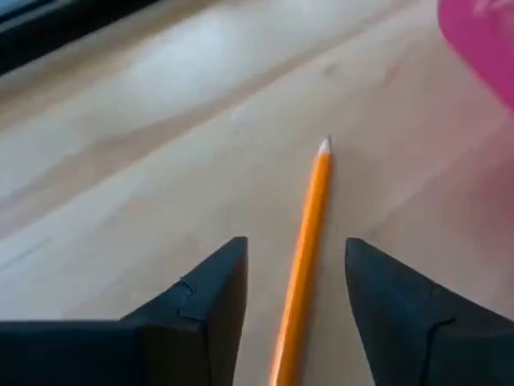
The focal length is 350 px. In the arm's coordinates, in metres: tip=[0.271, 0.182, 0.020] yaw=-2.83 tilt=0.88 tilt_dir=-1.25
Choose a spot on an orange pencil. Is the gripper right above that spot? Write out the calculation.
Orange pencil: at (302, 252)
Going straight down, the gripper lands at: (298, 279)
Error right in the picture ≈ 0.002 m
Error up in the picture ≈ 0.011 m
Picture right, in the arm's axes = (cos(yaw), sin(yaw)) = (cos(-2.83), sin(-2.83)) = (-0.952, -0.307)
Picture up, in the arm's axes = (-sin(yaw), cos(yaw)) = (0.307, -0.952)
Move = error right × picture right + error up × picture up = 0.002 × (-0.952, -0.307) + 0.011 × (0.307, -0.952) = (0.001, -0.011) m
Goal = tip + move = (0.271, 0.182) + (0.001, -0.011) = (0.272, 0.171) m
Length of the move = √(0.001² + (-0.011)²) = 0.011 m
Lined up (within 0.02 m)? 0.011 < 0.02, so yes
